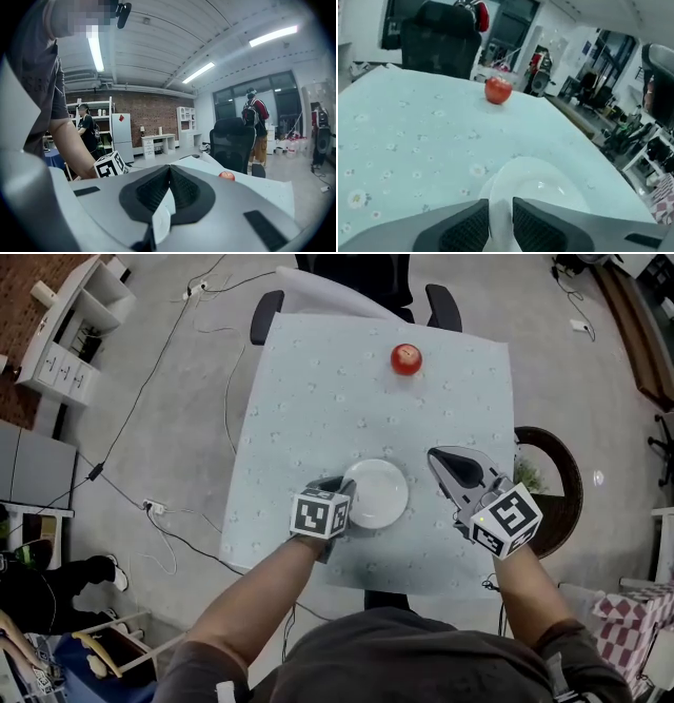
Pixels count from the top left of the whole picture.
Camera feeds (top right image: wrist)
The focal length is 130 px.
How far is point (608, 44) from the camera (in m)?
3.61
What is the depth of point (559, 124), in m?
0.43
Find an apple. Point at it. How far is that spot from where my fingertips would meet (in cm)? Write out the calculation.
Where the fingertips would meet: at (507, 195), depth ≈ 11.0 cm
Apple: at (497, 90), depth ≈ 35.1 cm
Ahead = object depth − fingertip depth = 35.1 − 11.0 = 24.1 cm
Right of the fingertips ≈ -1.1 cm
Down from the fingertips ≈ -17.8 cm
Total distance = √(ahead² + right² + down²) = √(24.1² + (-1.1)² + (-17.8)²) = 30.0 cm
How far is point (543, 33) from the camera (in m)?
2.50
